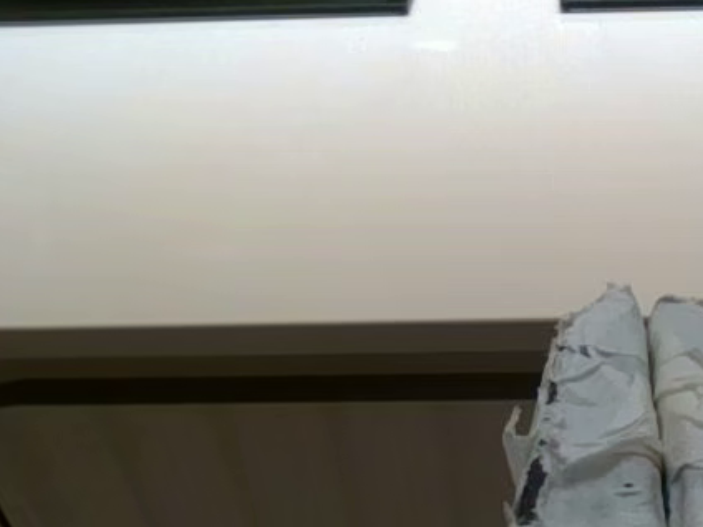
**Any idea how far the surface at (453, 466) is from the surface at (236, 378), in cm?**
around 8.9 cm

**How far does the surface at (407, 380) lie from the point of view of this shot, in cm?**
around 40.3 cm

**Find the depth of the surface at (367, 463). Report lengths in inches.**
around 16.7 in

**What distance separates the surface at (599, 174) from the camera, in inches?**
around 17.9 in

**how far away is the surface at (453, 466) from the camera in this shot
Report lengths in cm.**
around 41.9 cm

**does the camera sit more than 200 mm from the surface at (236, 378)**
yes

